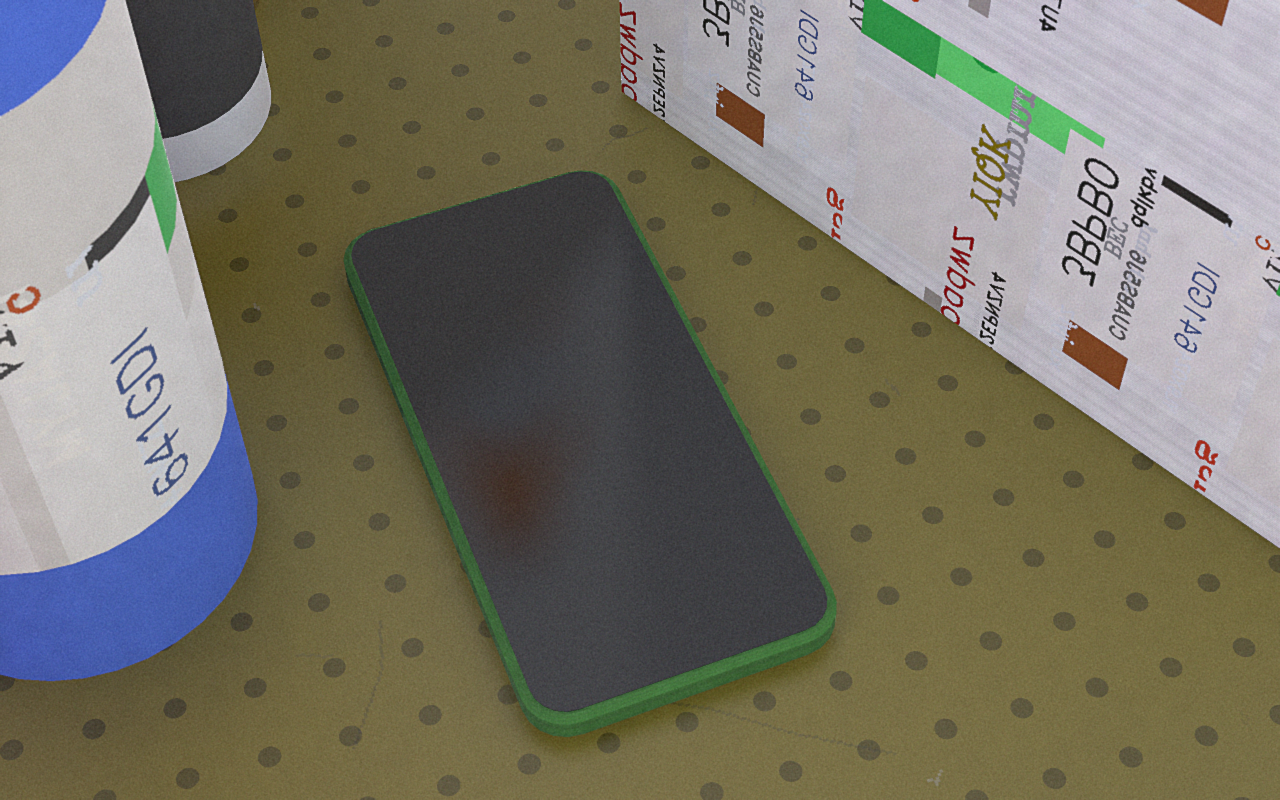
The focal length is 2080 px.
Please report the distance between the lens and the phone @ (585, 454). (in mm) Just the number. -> 449
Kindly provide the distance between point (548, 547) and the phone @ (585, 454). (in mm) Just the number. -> 25
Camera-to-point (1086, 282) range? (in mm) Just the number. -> 436
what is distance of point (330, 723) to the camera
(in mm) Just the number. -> 419
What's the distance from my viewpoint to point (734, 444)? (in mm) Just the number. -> 450
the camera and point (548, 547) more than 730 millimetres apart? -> nope
